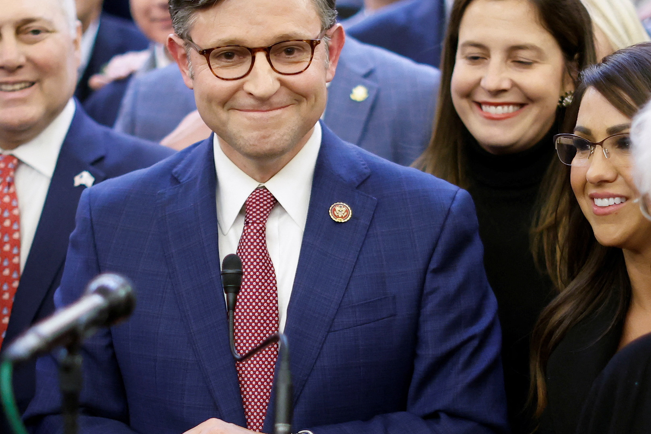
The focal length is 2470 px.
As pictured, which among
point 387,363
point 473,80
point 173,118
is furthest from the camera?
point 173,118

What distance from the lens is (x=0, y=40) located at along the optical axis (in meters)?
6.64

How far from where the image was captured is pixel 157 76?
303 inches

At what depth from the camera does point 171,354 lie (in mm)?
4940

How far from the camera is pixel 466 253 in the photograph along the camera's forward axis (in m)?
5.13

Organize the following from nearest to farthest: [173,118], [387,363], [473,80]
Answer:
[387,363]
[473,80]
[173,118]

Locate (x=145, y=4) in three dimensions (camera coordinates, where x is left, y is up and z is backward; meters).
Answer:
(0.65, 0.77, -8.95)

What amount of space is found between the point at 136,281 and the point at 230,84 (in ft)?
1.49

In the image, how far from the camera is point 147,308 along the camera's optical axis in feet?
16.5

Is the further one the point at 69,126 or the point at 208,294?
the point at 69,126

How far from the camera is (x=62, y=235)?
20.3 feet

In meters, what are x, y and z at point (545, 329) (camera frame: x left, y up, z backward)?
(-0.48, -0.24, -5.36)

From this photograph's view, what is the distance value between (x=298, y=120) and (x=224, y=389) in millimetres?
618

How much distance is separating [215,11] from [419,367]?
826 mm

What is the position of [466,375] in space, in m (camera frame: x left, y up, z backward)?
(-0.28, -0.32, -4.91)

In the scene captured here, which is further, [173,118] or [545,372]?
[173,118]

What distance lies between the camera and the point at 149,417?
4987mm

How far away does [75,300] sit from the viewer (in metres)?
5.13

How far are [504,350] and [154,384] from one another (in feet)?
3.54

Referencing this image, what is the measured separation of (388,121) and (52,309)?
125cm

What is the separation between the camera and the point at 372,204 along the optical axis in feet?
16.9

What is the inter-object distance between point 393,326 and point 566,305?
0.58 metres

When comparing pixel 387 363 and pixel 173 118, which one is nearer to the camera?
pixel 387 363
